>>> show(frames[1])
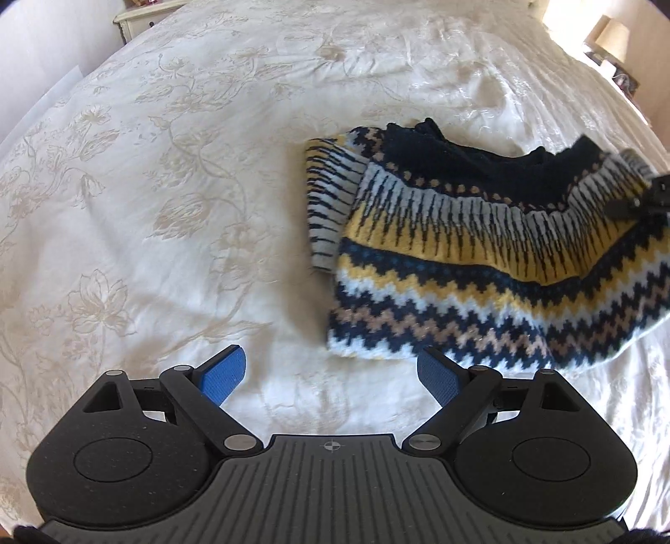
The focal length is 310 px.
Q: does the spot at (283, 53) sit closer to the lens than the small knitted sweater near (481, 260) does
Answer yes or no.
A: No
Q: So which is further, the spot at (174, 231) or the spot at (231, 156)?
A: The spot at (231, 156)
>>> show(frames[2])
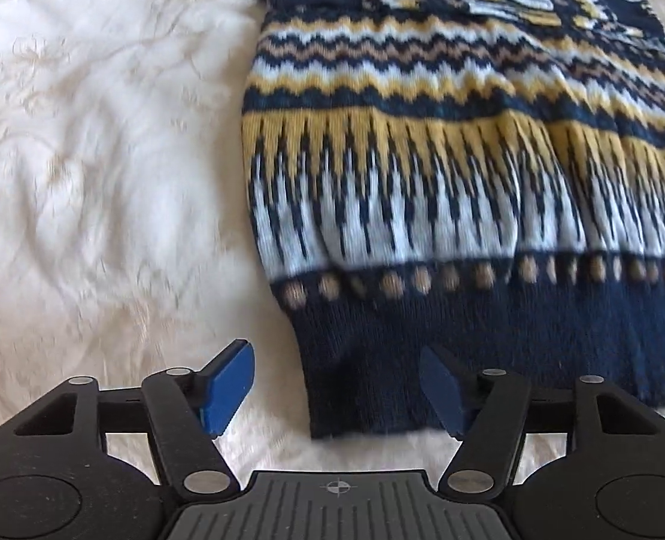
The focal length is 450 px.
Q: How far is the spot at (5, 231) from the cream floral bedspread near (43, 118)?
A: 0.066m
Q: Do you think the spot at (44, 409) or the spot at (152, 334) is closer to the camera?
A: The spot at (44, 409)
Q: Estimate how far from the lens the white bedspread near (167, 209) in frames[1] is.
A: 0.233m
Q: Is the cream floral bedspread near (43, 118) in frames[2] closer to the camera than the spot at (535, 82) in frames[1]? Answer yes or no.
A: Yes
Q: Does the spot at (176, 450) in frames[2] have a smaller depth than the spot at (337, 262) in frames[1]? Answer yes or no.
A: Yes
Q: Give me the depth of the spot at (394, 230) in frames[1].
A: 0.247m
